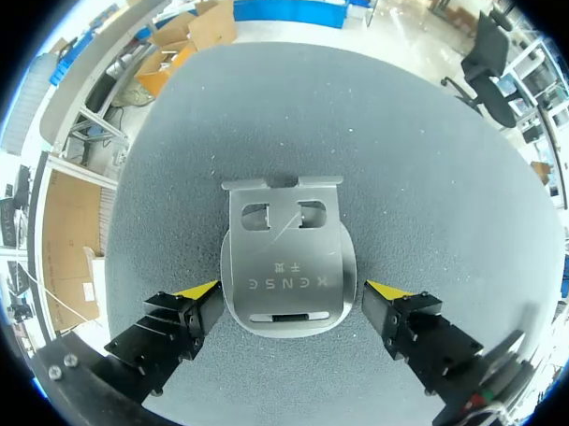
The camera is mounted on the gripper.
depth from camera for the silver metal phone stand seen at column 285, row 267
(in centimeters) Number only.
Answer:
9.9
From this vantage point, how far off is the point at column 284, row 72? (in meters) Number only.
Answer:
0.142
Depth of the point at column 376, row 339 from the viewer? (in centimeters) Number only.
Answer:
10.9
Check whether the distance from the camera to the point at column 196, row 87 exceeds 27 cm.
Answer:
no
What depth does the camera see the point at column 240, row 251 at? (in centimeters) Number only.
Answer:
10.2
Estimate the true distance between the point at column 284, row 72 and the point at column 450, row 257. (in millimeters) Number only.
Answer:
212
